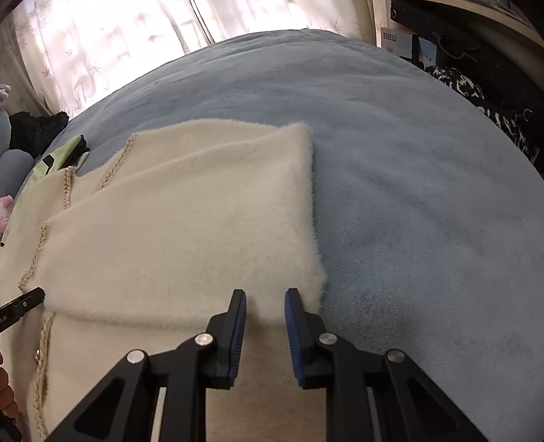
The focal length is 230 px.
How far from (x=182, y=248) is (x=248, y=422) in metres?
0.128

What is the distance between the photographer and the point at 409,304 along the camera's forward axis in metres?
0.114

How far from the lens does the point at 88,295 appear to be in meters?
0.149

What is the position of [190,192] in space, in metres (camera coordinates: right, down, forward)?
(-0.074, -0.026, 0.197)

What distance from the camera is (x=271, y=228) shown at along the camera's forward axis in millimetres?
149

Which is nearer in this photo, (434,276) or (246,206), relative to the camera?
(434,276)

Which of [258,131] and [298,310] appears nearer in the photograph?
[298,310]

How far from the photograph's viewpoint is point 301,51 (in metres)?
0.467

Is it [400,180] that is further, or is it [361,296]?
[400,180]

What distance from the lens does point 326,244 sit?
150 millimetres

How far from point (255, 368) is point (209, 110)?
13.66 inches

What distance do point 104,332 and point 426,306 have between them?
236 mm

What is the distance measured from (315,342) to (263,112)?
0.285 meters

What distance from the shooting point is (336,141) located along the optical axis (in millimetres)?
218

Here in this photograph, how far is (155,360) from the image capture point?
0.207 ft

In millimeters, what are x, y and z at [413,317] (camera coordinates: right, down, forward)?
(86, 56, 108)

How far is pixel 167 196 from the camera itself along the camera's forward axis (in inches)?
7.97

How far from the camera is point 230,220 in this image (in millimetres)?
164

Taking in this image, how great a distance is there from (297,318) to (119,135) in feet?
1.601

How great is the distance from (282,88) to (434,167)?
263mm

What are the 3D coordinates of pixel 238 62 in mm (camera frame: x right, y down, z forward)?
(-82, -407, 475)

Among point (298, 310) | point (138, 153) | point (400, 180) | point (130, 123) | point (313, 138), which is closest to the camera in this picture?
point (298, 310)

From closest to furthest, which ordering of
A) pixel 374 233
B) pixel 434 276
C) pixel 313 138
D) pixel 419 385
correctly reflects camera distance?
1. pixel 419 385
2. pixel 434 276
3. pixel 374 233
4. pixel 313 138
